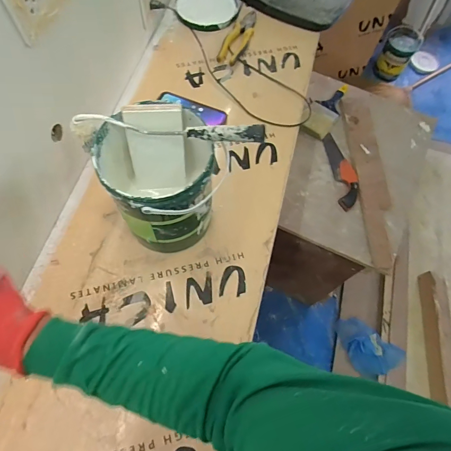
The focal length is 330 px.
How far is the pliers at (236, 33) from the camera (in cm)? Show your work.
Edge pixels: (253, 10), (222, 62)
Real size across the line of sight ≈ 15.6 cm
Apparent size = √((253 − 222)² + (62 − 10)²) = 61 px
Distance from the camera = focal length × real size ÷ apparent size = 330 × 15.6 ÷ 61 = 84.4 cm
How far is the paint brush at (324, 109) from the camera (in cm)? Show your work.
Edge pixels: (344, 84), (320, 140)
Real size across the line of sight ≈ 19.9 cm
Apparent size = √((344 − 320)² + (140 − 84)²) = 61 px
Distance from the camera = focal length × real size ÷ apparent size = 330 × 19.9 ÷ 61 = 107.7 cm
